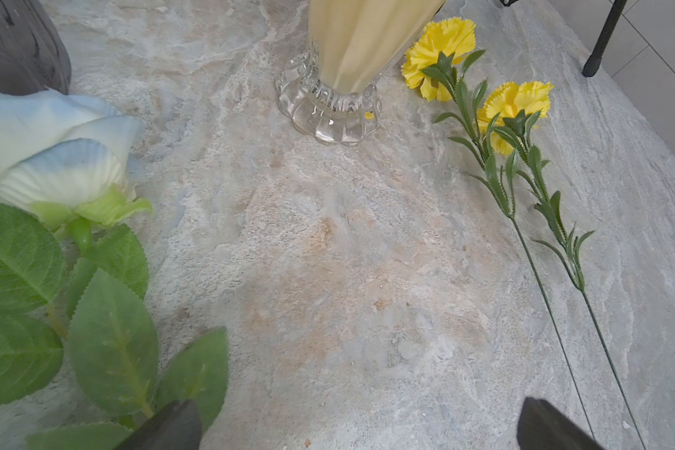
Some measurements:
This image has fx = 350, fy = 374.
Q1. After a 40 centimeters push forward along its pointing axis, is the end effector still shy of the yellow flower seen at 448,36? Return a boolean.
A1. False

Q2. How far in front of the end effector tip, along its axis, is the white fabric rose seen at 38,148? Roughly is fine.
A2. Around 3 inches.

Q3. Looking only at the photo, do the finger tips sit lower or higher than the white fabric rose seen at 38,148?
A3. Lower.

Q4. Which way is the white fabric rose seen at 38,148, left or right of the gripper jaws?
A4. Left.

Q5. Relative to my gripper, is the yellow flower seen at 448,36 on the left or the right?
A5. Right.

